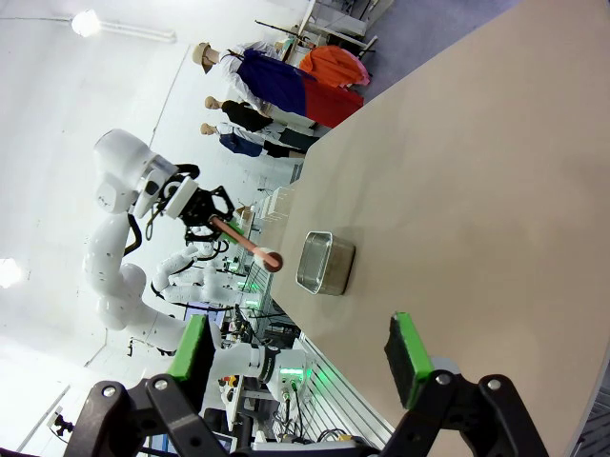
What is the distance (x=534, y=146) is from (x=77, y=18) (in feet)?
17.199

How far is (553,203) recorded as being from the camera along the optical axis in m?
0.271

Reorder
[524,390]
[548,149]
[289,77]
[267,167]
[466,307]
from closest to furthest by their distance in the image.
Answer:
[524,390] → [548,149] → [466,307] → [289,77] → [267,167]

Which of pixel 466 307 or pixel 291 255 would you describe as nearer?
pixel 466 307

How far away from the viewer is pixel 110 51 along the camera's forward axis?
3.674 m

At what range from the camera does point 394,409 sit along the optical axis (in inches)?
16.30

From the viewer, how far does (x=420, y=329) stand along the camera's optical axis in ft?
1.376

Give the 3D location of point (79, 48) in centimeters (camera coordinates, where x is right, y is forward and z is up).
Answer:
(-311.8, 350.1, 256.2)

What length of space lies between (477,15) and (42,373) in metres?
5.333

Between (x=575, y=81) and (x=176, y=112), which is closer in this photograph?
(x=575, y=81)

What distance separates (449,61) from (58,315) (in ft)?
16.985

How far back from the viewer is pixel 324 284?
0.644 metres

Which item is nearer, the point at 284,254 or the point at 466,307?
the point at 466,307

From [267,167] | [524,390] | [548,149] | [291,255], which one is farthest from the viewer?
[267,167]

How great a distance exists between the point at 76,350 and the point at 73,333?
249 mm

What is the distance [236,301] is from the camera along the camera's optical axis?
87.63 inches

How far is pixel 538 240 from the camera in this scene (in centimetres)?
28.1

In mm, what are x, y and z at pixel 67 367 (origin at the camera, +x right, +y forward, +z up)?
(-2978, 3330, -1660)

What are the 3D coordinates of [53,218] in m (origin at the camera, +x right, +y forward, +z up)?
(-3.347, 3.708, 0.213)

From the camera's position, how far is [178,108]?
416.5cm

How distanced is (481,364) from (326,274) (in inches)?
14.50

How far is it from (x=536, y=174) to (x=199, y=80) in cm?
470.8

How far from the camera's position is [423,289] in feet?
1.437
